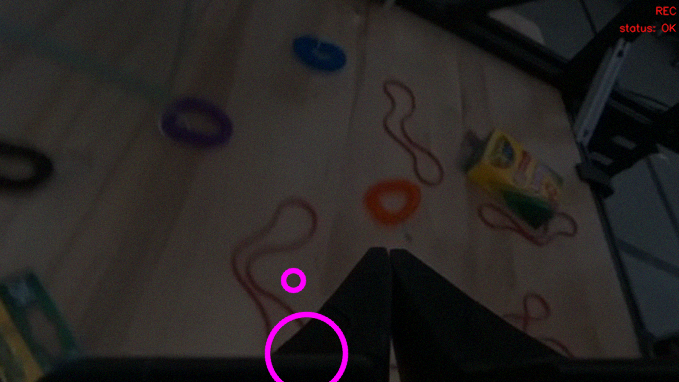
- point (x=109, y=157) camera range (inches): 12.3
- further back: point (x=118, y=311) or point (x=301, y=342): point (x=118, y=311)
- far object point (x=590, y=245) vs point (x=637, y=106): point (x=637, y=106)
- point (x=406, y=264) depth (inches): 3.7
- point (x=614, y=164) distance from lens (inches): 29.9
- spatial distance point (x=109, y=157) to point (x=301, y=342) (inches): 11.6
